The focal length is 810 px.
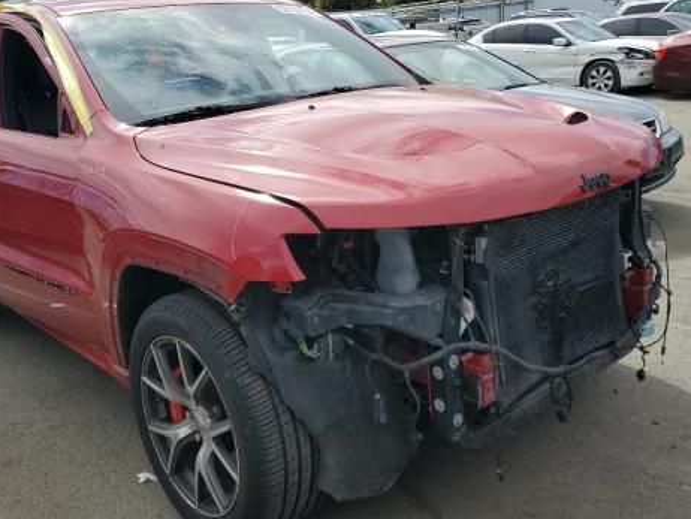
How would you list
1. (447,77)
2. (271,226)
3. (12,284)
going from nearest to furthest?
(271,226), (12,284), (447,77)

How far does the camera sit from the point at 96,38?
3494mm

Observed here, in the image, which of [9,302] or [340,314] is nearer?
[340,314]

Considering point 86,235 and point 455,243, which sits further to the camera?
point 86,235

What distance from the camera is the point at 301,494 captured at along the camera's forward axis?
2.69 m

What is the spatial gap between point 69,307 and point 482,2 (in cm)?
3304

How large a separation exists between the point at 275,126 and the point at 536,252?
1030 mm

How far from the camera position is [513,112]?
3.08 metres

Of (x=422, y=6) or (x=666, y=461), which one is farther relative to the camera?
(x=422, y=6)

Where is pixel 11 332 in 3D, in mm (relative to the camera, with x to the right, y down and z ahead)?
(-2198, 482, 5265)

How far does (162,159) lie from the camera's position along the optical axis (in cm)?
282

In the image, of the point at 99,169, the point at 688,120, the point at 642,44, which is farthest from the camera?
the point at 642,44

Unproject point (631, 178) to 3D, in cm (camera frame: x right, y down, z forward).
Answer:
(99, -28, 286)

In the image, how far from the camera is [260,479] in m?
2.58

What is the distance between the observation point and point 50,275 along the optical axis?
355cm

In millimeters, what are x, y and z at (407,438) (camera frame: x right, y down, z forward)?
(206, 599, 2733)

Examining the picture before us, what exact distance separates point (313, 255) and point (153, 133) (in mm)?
864

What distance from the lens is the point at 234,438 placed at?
8.69 feet

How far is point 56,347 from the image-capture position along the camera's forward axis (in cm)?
497

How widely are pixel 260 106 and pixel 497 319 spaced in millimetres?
1360

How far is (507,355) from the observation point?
2.57 meters

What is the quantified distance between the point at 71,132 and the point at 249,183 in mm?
1174

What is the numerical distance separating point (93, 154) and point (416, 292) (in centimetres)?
139
